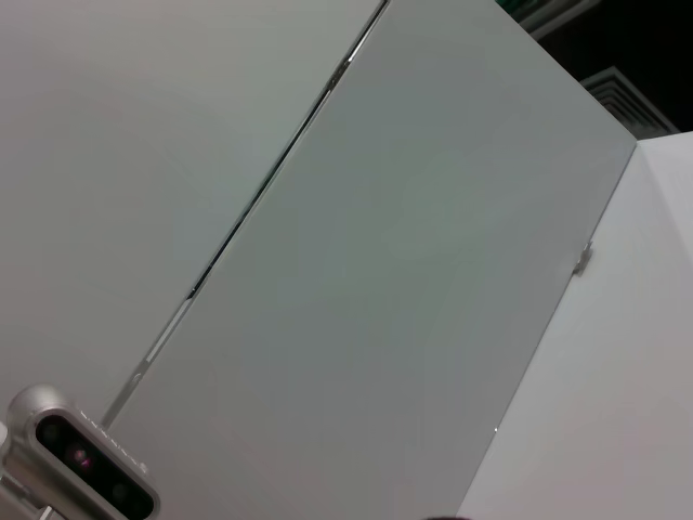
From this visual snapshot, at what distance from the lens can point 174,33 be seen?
71.1 centimetres

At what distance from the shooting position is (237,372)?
2.270ft

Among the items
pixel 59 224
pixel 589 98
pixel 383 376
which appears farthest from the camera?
pixel 589 98

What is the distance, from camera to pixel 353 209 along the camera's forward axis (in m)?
0.752

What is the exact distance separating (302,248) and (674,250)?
0.428m

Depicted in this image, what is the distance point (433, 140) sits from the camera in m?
0.792

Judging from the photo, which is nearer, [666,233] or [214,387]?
[214,387]

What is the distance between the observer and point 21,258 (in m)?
0.638

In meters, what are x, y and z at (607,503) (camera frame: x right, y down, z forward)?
(0.245, 0.233, 0.639)

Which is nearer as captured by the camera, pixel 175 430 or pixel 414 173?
pixel 175 430

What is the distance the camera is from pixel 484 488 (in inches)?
30.32

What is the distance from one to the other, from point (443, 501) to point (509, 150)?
43.5cm

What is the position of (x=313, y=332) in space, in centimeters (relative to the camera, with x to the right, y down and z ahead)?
(-4.5, 7.7, 72.5)

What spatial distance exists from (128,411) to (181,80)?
1.140 feet

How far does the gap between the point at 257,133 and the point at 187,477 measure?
368mm

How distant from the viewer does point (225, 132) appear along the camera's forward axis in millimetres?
713

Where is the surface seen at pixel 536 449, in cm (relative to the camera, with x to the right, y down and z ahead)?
(20.5, 21.0, 74.3)

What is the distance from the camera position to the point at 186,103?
705mm

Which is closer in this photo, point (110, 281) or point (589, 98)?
point (110, 281)

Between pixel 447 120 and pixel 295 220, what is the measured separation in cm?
23.1

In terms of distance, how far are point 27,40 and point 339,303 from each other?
422mm

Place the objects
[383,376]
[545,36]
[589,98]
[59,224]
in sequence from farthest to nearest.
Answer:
[545,36], [589,98], [383,376], [59,224]

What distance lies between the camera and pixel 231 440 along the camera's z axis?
2.244ft
